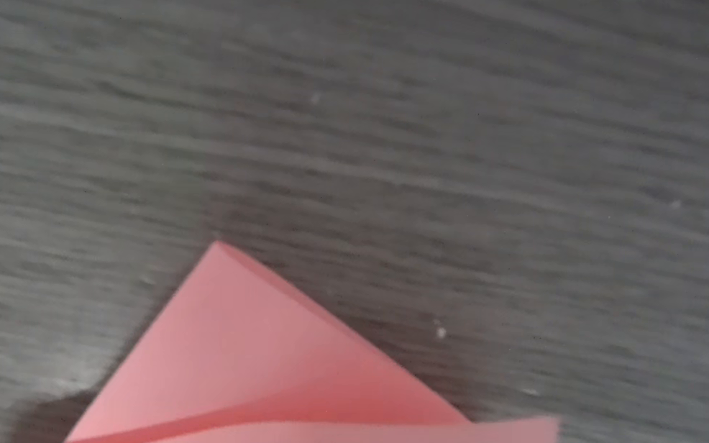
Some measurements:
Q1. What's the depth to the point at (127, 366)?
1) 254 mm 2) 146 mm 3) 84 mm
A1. 3) 84 mm

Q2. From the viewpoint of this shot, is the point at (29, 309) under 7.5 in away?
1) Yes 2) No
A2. 1) Yes

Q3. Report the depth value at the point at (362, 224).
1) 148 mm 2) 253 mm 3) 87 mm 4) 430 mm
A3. 3) 87 mm

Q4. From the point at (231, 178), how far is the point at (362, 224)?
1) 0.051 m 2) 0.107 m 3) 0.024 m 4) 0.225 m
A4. 3) 0.024 m

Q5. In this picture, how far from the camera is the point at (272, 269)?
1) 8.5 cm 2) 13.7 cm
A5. 1) 8.5 cm

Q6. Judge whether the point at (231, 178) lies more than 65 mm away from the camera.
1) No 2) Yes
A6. 2) Yes

